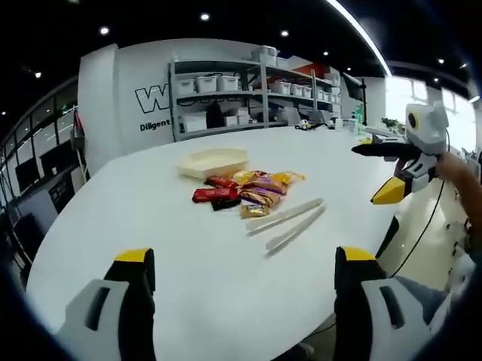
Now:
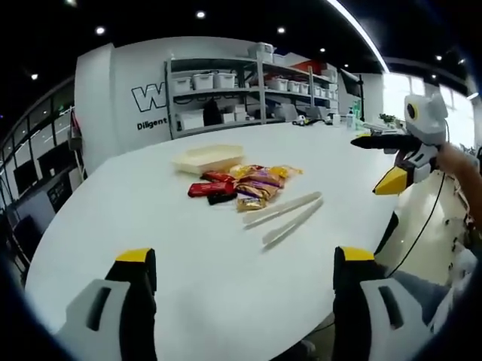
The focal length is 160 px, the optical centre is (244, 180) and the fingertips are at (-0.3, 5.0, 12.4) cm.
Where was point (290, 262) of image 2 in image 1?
[292, 268]
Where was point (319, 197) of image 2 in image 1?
[321, 203]
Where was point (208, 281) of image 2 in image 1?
[212, 285]
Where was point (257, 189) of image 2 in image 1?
[260, 196]
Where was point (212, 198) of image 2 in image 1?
[216, 204]
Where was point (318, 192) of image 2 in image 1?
[321, 199]
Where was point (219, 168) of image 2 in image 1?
[223, 173]
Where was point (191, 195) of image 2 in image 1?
[195, 201]
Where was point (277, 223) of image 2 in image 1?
[280, 230]
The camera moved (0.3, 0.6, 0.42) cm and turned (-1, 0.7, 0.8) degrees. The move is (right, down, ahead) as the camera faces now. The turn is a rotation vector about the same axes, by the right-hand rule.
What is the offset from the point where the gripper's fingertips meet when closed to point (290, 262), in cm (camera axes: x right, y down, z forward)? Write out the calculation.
Same point in image 1: (292, 268)
Lens distortion: too large to triangulate
Depth ~ 14.4 cm
Right of the camera ~ 4.8 cm
Down from the camera ~ 8.5 cm
Offset = (right, down, depth) - fingertips = (4.8, 8.5, 14.4) - (-0.3, 5.0, 12.4) = (5.1, 3.5, 2.0) cm
Between the fingers? no
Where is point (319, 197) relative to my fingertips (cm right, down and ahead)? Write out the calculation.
Same point in image 1: (321, 203)
Lens distortion: small
Without the rotation = (321, 203) rotated by (1, -0.7, -0.8) degrees = (319, 199)
Shift in y = 199 - 197 = 2 px, too small to triangulate
Depth ~ 24.5 cm
Right of the camera ~ 12.7 cm
Down from the camera ~ 2.9 cm
Offset = (right, down, depth) - fingertips = (12.7, 2.9, 24.5) - (-0.3, 5.0, 12.4) = (13.0, -2.1, 12.1) cm
Between the fingers? no
